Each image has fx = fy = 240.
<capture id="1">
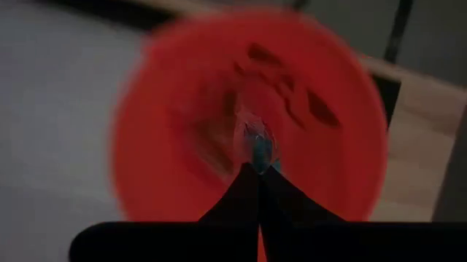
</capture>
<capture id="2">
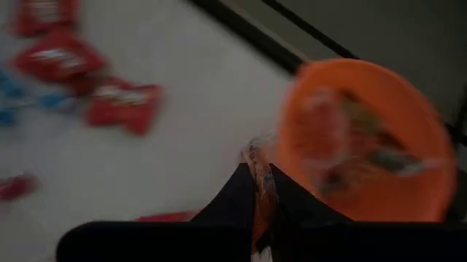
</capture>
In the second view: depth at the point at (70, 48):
27.9 centimetres
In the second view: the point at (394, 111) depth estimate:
23.0 centimetres
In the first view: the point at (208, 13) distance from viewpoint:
21.5 centimetres
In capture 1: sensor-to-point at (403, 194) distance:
27.9 centimetres
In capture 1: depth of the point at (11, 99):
20.3 centimetres
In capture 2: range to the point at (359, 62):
21.7 centimetres
